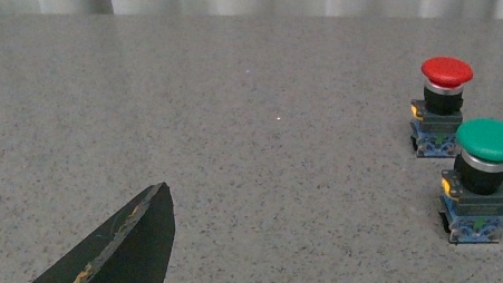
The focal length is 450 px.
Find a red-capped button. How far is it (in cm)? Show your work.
Pixel: (446, 71)
Edges: (422, 72), (472, 72)
Span in the image = 472 - 422 = 50 px
Real span: about 3.7 cm
Distance = focal length * real span / span in the image = 450 * 3.7 / 50 = 33.3 cm
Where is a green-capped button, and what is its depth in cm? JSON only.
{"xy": [491, 140], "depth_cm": 25.8}
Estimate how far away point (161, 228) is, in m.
0.094
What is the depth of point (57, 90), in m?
0.472
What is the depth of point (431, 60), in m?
0.352
